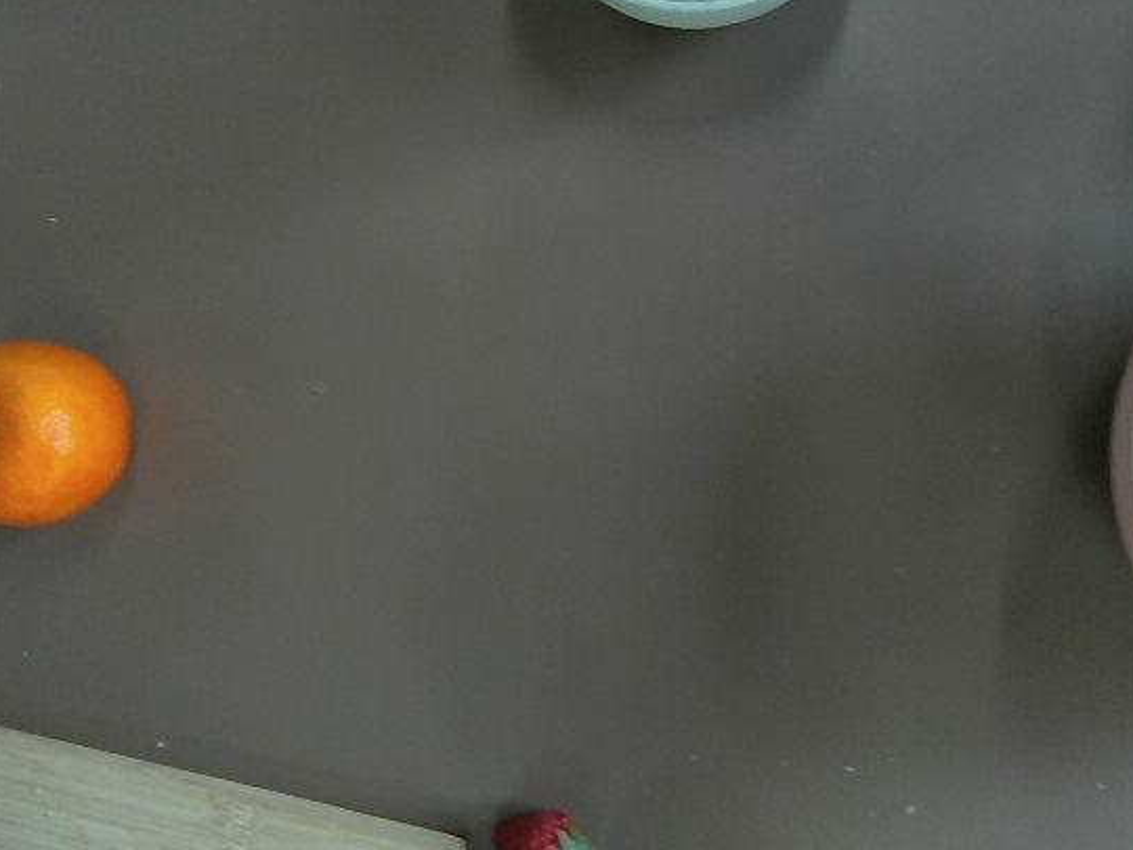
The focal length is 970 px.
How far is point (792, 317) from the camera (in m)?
0.371
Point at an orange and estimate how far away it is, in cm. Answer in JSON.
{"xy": [26, 425], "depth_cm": 35.4}
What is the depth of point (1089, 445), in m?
0.351
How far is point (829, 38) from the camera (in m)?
0.380
